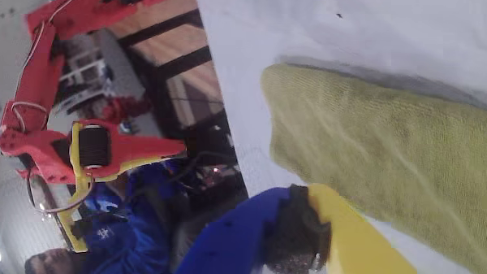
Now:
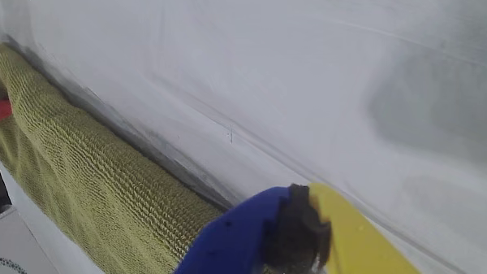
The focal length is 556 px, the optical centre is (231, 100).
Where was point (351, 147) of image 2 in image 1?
out of view
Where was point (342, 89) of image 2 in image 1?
out of view
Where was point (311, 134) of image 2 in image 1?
out of view
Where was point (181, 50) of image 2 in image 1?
out of view
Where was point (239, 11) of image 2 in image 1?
out of view
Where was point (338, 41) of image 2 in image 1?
out of view
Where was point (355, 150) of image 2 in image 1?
out of view
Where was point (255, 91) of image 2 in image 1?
out of view
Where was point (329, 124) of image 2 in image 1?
out of view
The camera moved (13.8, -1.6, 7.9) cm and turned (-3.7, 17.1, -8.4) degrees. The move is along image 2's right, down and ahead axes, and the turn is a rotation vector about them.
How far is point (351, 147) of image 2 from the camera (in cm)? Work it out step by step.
Match in image 1: out of view, so can't triangulate
Depth by eye ≈ 18.3 cm
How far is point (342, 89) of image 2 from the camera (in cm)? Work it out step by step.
Match in image 1: out of view, so can't triangulate
Depth by eye ≈ 17.8 cm
